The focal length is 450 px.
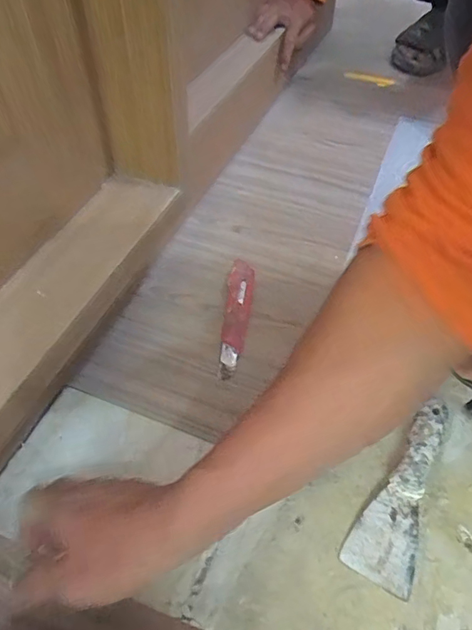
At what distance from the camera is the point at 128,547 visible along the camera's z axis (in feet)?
0.871

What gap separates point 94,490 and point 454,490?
0.335m

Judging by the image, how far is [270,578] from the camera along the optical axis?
1.242ft

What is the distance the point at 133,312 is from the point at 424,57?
33.92 inches

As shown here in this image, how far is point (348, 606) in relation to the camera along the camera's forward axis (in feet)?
1.208

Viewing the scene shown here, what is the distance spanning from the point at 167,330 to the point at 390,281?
0.349 m

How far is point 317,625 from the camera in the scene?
35.9cm

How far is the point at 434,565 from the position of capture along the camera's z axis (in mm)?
390

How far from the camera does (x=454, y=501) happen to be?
42.7cm

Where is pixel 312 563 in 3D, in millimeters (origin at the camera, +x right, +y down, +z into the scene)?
(66, 214, 389)

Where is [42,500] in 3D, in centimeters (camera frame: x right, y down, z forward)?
(-13.9, 13.2, 32.2)

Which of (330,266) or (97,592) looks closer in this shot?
(97,592)

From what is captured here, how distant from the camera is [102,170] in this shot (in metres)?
0.454

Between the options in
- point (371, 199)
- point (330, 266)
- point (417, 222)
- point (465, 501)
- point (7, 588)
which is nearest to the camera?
point (417, 222)

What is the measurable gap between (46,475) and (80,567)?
0.185 m

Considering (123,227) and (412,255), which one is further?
(123,227)

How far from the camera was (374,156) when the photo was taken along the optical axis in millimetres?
805

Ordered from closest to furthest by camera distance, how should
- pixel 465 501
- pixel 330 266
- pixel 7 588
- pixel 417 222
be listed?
pixel 417 222 < pixel 7 588 < pixel 465 501 < pixel 330 266

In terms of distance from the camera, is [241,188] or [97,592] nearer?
[97,592]

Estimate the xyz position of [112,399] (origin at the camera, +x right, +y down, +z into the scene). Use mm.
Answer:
(-132, 91, 484)

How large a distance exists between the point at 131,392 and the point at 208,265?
214 millimetres

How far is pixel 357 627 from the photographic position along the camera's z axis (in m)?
0.359

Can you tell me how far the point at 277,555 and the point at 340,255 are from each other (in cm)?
39.9
